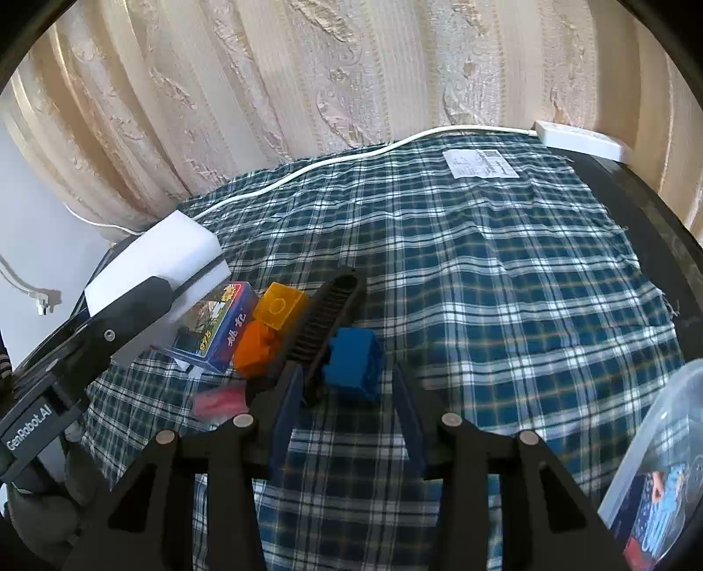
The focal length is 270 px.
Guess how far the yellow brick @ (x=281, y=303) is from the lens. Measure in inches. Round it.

7

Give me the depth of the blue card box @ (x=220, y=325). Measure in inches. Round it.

6

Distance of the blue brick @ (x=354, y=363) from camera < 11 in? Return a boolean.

true

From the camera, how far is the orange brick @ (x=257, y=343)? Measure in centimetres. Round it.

16

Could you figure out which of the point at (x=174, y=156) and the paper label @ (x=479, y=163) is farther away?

point at (x=174, y=156)

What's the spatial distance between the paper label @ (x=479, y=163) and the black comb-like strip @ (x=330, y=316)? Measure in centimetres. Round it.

26

